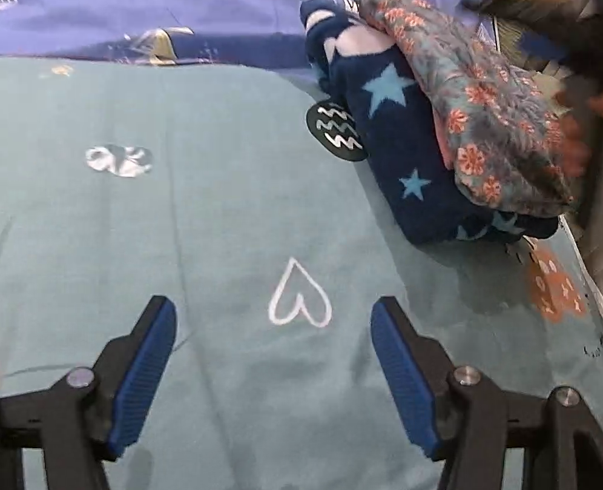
Quick one: depth of the surface at (553, 247)? [mm] Return JSON.
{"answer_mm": 468}

How far from the teal bedsheet seen at (144, 228) is the surface at (28, 132)? [mm] Return JSON.
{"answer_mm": 160}

How far is the navy star-print fleece seen at (401, 155) from the surface at (553, 247)? [mm] Return JSON.
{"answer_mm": 342}

Of the teal bedsheet seen at (144, 228) and the surface at (233, 440), which has the smaller depth? Return JSON.
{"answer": "surface at (233, 440)"}

